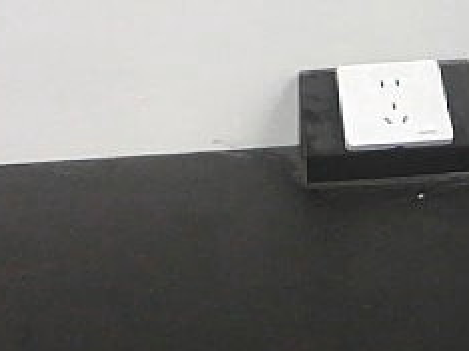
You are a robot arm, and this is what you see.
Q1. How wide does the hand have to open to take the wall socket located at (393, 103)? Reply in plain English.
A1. 3.3 inches or so.

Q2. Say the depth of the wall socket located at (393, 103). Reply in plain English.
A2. 31.5 inches, roughly.

